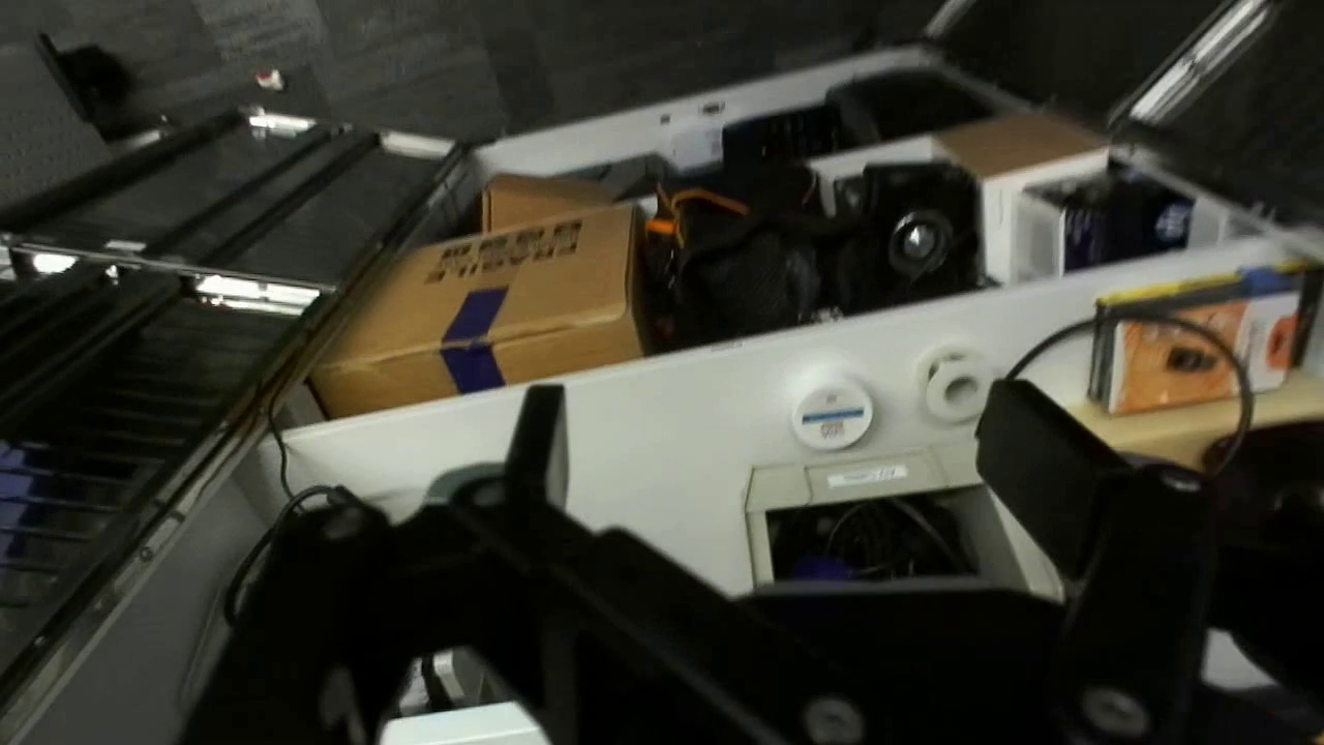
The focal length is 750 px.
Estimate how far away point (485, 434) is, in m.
0.66
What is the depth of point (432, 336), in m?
0.78
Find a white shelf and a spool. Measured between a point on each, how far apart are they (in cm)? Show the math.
White shelf: pixel (663, 450), depth ≈ 66.1 cm
Spool: pixel (940, 383), depth ≈ 61.9 cm
Offset across the image ≈ 23.5 cm
Depth offset = 66.1 - 61.9 = 4.2 cm
Straight-line distance = √(offset across the image² + depth offset²) = √(23.5² + 4.2²) = 23.9 cm
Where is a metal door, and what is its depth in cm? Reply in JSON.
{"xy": [249, 290], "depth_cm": 82.1}
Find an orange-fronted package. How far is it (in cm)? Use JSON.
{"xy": [1191, 357], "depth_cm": 58.2}
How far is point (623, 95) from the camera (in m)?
1.54
